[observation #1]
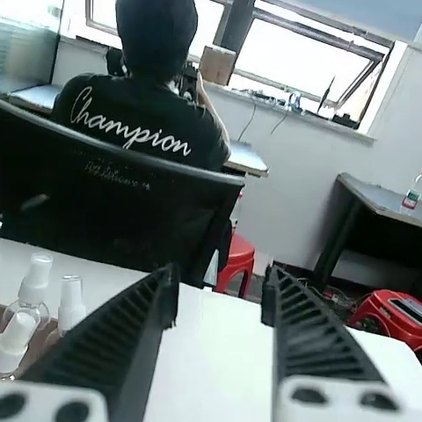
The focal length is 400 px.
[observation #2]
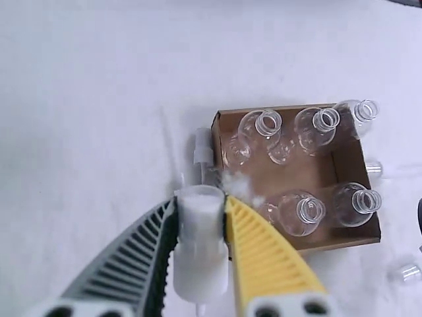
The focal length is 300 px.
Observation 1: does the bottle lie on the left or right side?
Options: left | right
left
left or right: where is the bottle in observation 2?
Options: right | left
right
